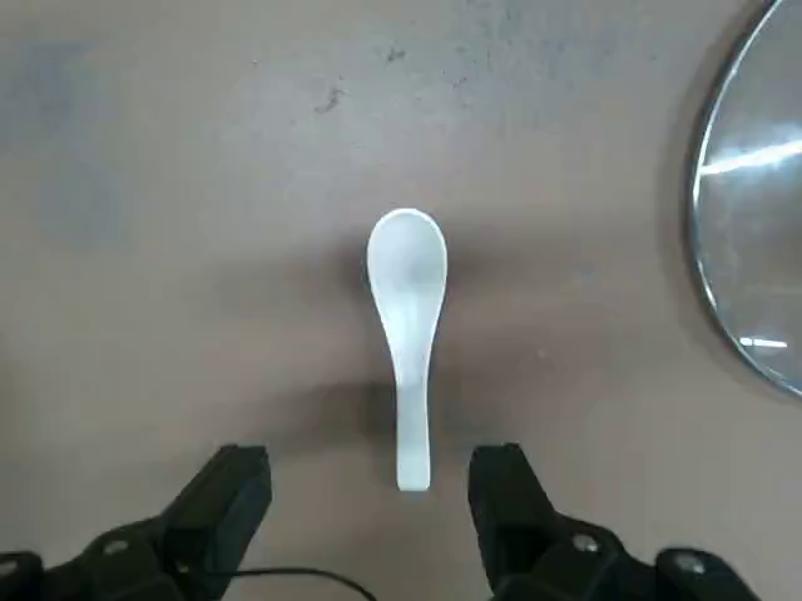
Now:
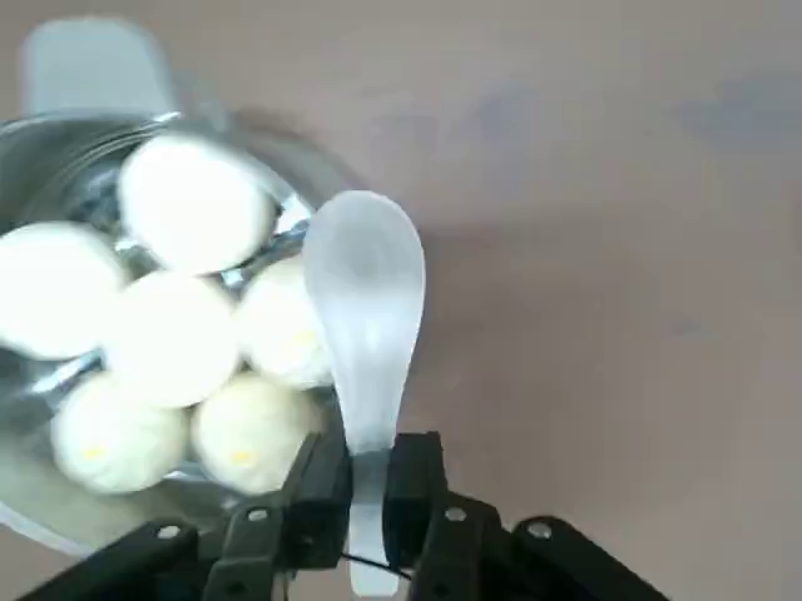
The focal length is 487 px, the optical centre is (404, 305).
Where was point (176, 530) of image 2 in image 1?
on the gripper
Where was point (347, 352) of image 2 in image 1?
moved
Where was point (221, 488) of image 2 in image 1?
out of view
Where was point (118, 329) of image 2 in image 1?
out of view
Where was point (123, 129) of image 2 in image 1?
out of view
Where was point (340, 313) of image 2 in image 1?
moved
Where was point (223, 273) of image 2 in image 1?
out of view
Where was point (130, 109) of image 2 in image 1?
out of view
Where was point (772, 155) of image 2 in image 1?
[574, 129]
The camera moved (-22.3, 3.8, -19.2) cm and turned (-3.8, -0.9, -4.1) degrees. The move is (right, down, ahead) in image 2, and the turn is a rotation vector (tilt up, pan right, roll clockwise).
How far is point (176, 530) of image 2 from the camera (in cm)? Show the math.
Same point in image 1: it moves with the camera, so can't triangulate
Depth ≈ 9.6 cm
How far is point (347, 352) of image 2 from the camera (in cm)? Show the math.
Same point in image 1: it moved, so can't triangulate
Depth ≈ 13.8 cm
